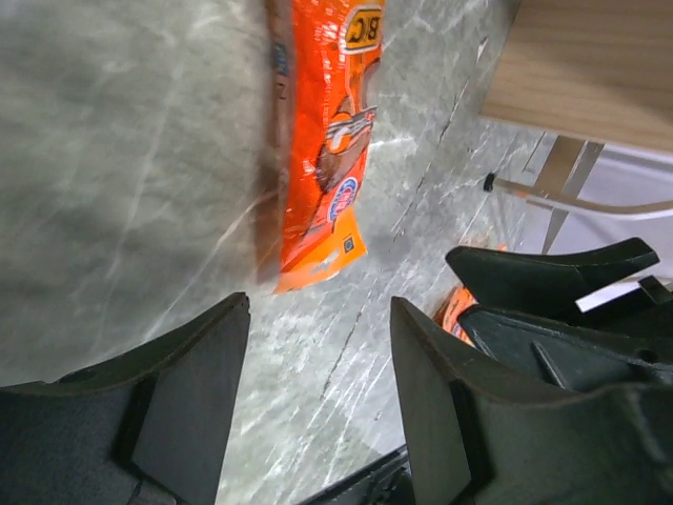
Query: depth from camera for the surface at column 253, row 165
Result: 17.8 cm
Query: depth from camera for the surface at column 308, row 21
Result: 13.6 cm
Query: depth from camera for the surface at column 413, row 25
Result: 24.0 cm
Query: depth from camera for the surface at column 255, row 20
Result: 15.2 cm
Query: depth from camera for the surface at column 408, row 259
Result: 37.0 cm
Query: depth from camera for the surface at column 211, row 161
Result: 16.0 cm
